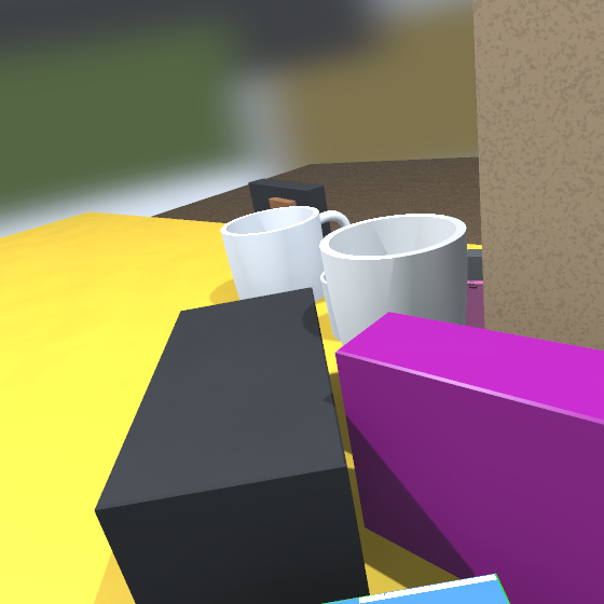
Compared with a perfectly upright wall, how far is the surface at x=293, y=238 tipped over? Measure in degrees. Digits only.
0
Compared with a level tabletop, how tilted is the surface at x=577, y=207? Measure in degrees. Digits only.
90
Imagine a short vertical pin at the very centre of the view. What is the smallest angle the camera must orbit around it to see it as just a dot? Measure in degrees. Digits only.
67
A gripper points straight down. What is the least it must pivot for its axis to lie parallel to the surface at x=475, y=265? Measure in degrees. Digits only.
0
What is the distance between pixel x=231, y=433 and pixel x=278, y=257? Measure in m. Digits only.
0.255
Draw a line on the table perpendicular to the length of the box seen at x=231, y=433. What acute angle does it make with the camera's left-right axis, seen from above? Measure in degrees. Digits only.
1
